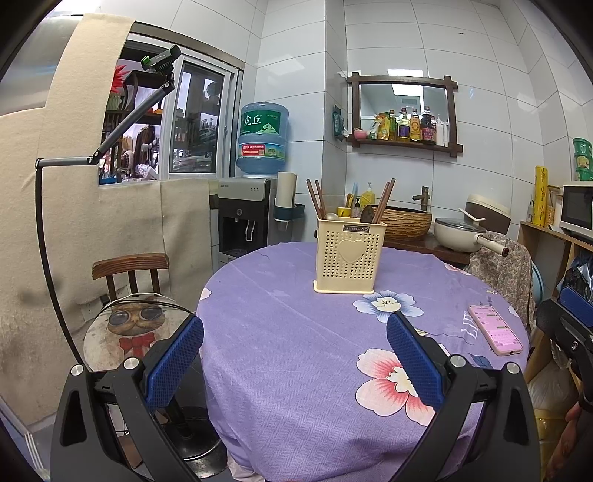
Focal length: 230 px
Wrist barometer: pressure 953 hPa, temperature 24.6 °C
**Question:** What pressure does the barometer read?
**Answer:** The barometer reads 953 hPa.

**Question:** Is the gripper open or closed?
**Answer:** Wide open

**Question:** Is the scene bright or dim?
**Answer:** Bright

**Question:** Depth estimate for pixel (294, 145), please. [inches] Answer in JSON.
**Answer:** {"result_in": 46.3}

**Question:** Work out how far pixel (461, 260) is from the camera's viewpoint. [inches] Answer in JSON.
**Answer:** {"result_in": 32.6}

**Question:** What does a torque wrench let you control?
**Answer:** How tightly a fastener is turned

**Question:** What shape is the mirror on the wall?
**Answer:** The mirror is rectangular.

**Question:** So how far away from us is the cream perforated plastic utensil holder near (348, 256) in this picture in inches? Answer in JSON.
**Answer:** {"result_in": 17.7}

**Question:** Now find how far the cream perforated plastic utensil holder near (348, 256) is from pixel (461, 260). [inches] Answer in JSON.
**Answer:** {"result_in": 29.3}

